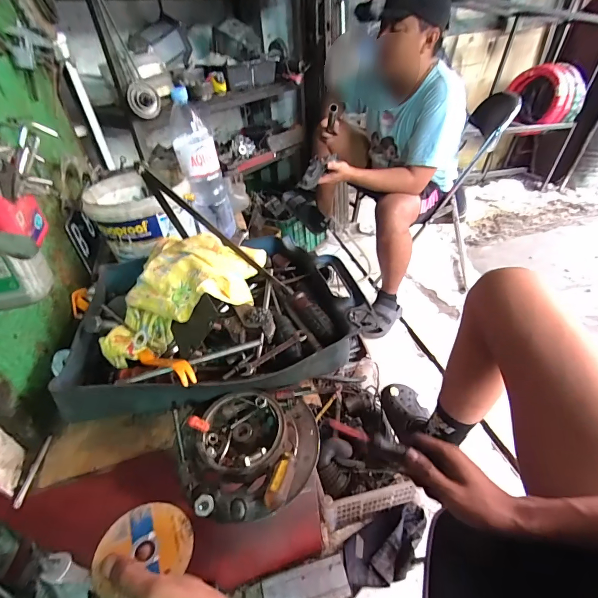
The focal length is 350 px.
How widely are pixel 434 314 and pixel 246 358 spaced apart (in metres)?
1.411

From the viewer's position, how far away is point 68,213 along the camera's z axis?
75.9cm

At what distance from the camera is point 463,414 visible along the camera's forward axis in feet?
2.162

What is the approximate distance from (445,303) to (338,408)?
3.314 ft

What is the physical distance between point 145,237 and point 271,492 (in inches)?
21.44

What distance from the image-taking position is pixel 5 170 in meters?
0.404

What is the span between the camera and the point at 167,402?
18.32 inches

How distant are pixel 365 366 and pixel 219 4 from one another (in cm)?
187.1

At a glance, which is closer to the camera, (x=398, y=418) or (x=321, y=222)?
(x=398, y=418)

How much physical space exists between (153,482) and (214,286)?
297 mm

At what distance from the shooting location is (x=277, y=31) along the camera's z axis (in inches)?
79.45

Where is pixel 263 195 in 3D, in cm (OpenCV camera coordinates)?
(-22.5, -66.0, 222.9)

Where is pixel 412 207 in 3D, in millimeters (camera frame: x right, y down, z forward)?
(431, -346, 1323)

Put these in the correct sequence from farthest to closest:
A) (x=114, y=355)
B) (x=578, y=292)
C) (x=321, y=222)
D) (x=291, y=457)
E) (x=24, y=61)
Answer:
(x=578, y=292) → (x=321, y=222) → (x=24, y=61) → (x=114, y=355) → (x=291, y=457)

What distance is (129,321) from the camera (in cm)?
55.3

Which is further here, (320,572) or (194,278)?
(320,572)

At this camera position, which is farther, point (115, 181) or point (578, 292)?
point (578, 292)

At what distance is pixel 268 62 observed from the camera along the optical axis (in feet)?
5.628

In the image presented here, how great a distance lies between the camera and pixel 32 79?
29.11 inches

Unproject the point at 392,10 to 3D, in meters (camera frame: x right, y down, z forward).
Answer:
(0.300, -0.932, 1.134)

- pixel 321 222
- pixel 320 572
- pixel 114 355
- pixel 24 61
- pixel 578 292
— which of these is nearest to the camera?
pixel 114 355

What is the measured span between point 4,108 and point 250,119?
184.4 centimetres

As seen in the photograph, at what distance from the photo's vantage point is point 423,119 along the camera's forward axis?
120.7 cm
